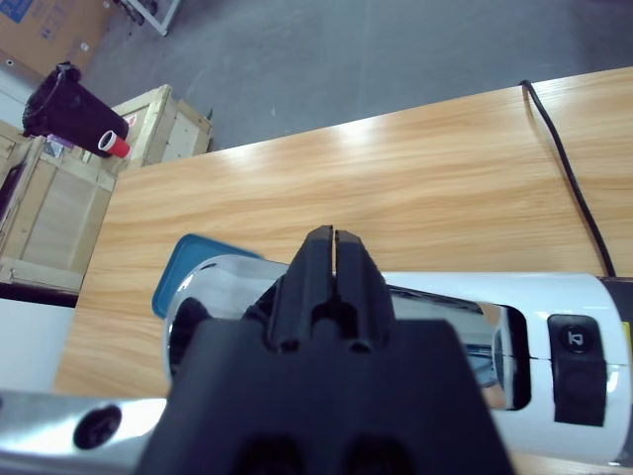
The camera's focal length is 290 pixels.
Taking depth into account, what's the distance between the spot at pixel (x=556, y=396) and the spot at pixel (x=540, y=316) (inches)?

approximately 1.4 inches

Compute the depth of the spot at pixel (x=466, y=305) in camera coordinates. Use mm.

approximately 161 millimeters

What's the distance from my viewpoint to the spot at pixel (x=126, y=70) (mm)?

approximately 2638 millimeters

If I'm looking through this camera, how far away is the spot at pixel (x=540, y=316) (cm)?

approximately 14.6 centimeters

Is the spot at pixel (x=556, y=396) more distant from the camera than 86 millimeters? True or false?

true

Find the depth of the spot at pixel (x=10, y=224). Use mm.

approximately 772 millimeters

